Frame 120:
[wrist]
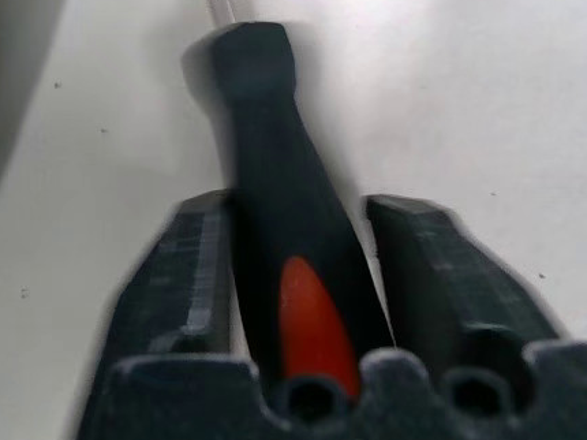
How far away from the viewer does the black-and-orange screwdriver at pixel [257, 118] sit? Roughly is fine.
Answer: about 4 inches
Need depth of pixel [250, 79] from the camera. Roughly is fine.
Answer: about 4 inches
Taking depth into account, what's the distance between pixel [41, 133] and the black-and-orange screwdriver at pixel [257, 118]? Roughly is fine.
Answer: about 2 inches
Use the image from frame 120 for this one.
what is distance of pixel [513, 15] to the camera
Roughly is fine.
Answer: about 5 inches
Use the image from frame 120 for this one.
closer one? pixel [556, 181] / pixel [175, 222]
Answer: pixel [175, 222]
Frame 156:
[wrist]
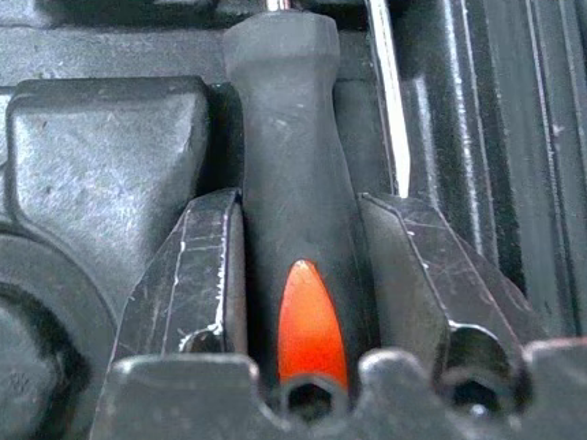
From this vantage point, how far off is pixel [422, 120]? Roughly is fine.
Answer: about 5 inches
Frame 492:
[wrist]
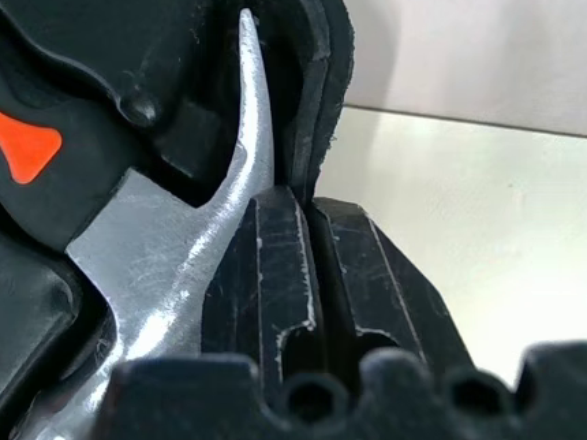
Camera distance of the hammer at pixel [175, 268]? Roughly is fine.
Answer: about 4 inches
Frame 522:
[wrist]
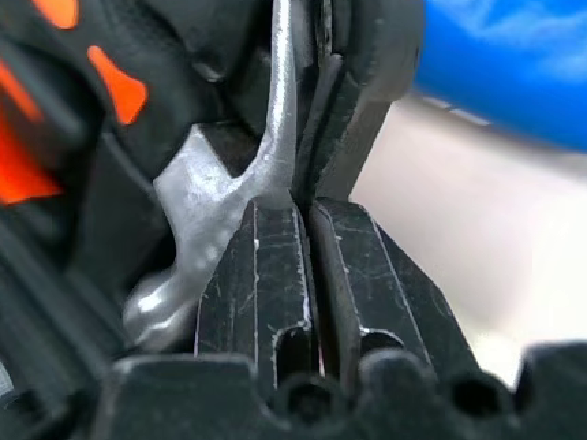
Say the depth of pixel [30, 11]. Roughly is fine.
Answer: about 5 inches
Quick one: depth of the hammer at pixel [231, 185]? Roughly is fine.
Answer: about 4 inches
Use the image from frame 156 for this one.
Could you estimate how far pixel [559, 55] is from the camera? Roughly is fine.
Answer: about 4 inches
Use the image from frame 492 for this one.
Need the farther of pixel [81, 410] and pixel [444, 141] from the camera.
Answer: pixel [444, 141]
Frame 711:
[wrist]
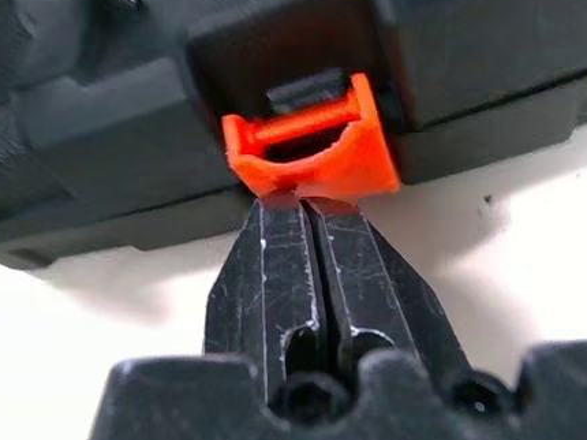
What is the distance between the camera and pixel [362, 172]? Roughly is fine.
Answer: about 4 inches
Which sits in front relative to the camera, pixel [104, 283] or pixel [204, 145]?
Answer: pixel [204, 145]
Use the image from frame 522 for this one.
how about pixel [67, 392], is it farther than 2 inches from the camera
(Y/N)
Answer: Y
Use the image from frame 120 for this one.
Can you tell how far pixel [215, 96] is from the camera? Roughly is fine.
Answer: about 4 inches
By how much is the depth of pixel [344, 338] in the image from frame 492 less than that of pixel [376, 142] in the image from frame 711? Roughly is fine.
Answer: 1 inch
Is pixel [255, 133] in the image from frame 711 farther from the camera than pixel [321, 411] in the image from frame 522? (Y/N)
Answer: Y
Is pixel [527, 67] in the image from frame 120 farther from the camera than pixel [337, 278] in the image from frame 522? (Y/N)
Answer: Y
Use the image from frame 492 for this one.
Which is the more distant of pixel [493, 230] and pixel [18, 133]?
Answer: pixel [493, 230]
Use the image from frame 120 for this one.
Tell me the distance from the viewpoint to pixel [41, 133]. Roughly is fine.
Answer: about 4 inches
